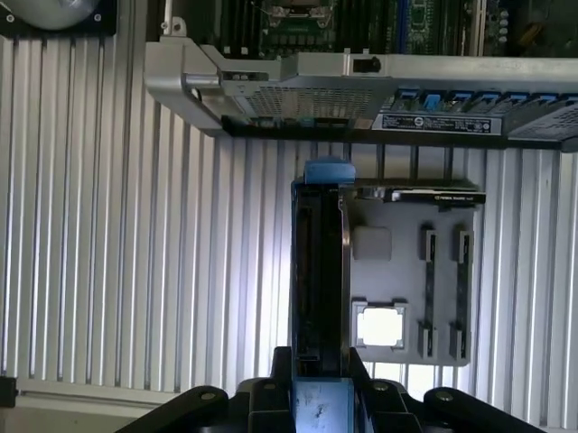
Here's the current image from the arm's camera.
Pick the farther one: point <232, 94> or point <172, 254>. point <172, 254>
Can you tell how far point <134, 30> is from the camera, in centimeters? roughly 44.9 cm
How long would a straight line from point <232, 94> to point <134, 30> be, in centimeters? roughly 24.7 cm
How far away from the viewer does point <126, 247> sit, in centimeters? roughly 45.0 cm
